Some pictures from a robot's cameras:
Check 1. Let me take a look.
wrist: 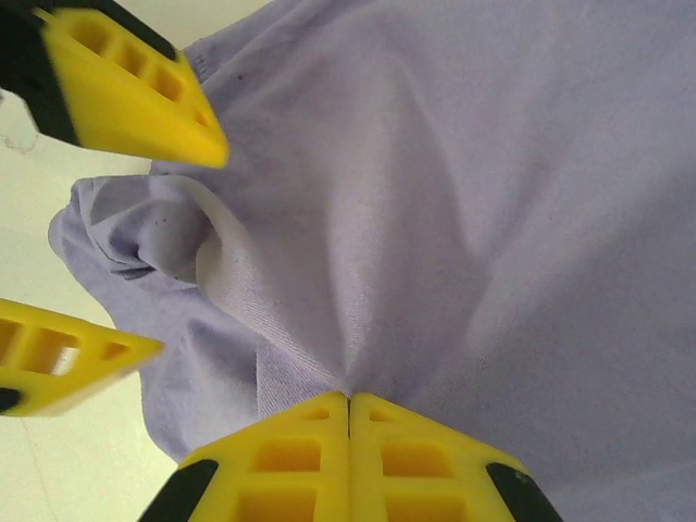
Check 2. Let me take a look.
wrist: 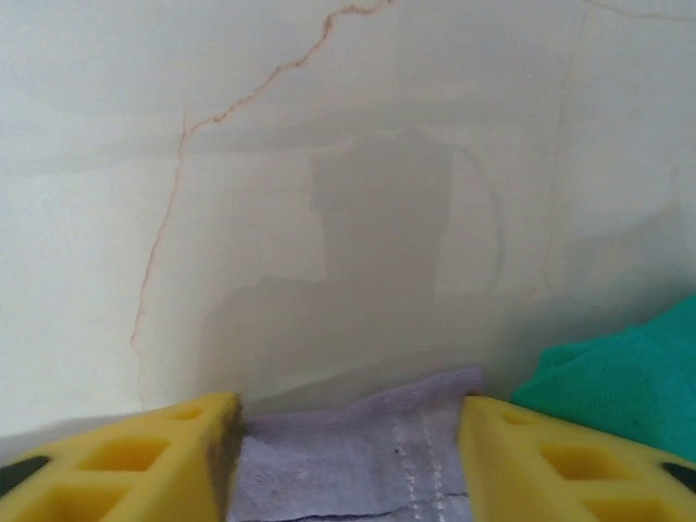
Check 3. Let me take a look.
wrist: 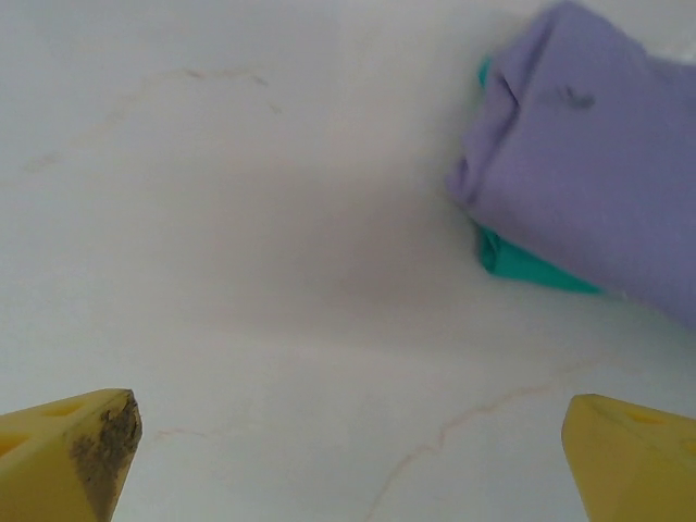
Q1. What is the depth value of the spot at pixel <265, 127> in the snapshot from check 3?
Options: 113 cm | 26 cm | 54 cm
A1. 26 cm

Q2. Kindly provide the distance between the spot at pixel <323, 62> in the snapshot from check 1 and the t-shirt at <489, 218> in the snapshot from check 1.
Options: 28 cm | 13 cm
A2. 13 cm

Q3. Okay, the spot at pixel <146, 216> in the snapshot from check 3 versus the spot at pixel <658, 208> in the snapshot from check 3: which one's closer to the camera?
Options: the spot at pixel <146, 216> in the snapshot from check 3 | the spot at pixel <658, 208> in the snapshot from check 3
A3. the spot at pixel <658, 208> in the snapshot from check 3

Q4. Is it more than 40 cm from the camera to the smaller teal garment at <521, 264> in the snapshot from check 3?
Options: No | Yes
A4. No

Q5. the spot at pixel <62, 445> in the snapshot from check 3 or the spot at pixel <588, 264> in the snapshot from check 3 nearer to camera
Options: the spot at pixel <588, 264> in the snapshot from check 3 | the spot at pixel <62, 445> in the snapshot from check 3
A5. the spot at pixel <62, 445> in the snapshot from check 3

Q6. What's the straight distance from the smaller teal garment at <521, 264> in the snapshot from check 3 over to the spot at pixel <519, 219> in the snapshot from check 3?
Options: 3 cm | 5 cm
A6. 3 cm

